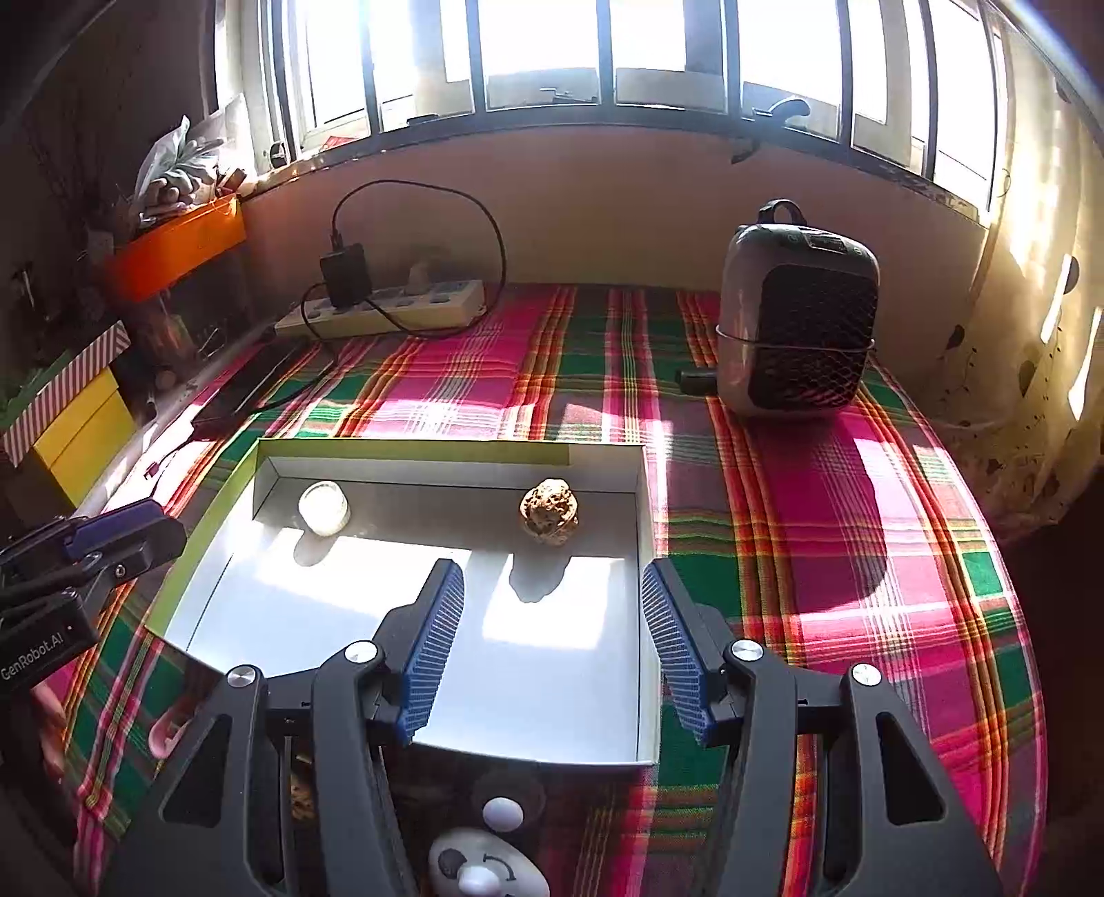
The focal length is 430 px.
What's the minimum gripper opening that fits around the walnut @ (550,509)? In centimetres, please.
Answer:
That'd be about 2.8 centimetres.
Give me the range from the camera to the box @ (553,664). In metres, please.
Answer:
Close to 0.163 metres.
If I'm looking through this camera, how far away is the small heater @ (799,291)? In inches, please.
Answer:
Its depth is about 8.0 inches.
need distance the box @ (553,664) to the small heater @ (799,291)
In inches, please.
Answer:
That's roughly 9.4 inches.
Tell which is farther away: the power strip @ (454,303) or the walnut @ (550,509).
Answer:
The more distant is the power strip.
